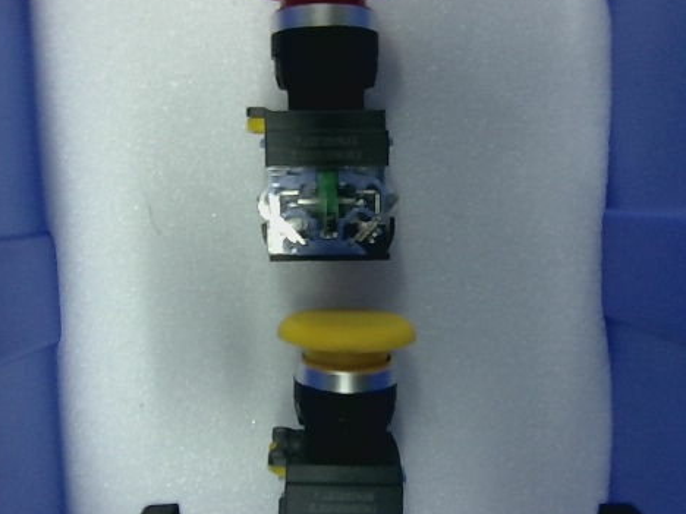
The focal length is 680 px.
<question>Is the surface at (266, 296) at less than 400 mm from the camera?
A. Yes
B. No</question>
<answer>A</answer>
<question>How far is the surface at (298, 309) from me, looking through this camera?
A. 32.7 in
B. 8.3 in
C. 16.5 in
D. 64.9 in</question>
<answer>B</answer>
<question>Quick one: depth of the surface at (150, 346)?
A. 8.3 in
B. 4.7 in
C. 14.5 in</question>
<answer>A</answer>
